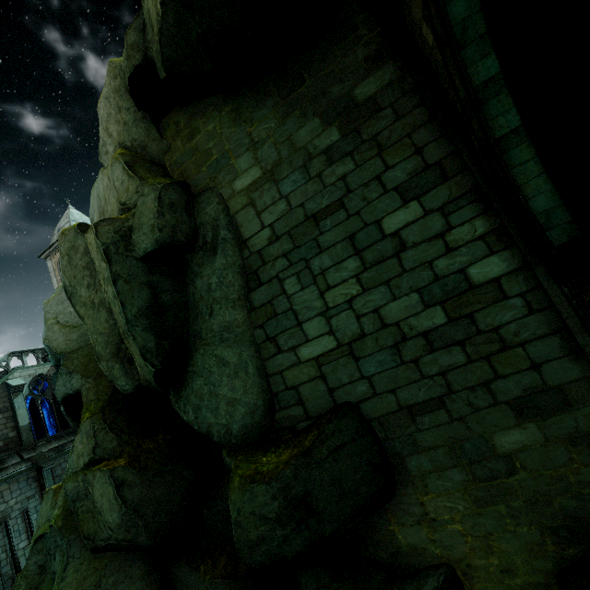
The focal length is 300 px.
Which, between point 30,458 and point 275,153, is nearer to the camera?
point 275,153

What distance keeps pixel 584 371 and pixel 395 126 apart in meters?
5.99

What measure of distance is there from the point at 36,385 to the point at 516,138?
1250 inches

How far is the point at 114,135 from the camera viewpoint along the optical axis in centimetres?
956

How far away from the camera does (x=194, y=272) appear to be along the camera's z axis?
8.27 m

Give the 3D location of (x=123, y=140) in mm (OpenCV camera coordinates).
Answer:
(-5487, -4928, 9414)

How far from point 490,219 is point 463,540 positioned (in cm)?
641

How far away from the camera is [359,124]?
682cm

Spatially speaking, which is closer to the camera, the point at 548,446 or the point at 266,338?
the point at 548,446

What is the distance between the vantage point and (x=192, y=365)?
8008mm

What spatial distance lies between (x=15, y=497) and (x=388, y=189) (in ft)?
83.8

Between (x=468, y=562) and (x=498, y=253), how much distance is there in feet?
20.2

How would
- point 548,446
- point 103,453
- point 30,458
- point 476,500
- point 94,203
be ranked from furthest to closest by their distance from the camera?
point 30,458, point 94,203, point 103,453, point 476,500, point 548,446

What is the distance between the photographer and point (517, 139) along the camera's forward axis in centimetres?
506

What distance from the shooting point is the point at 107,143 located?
32.1 ft

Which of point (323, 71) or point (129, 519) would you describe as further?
point (129, 519)

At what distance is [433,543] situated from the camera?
6.10 m

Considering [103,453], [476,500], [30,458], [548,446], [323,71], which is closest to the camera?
[548,446]

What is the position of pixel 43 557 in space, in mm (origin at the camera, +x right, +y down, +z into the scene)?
(-7431, 7758, 8727)

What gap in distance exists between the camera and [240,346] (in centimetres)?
775

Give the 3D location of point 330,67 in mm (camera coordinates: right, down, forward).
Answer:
(853, -5464, 7094)

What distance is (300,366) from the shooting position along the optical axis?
23.8 feet

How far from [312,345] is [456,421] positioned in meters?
3.36
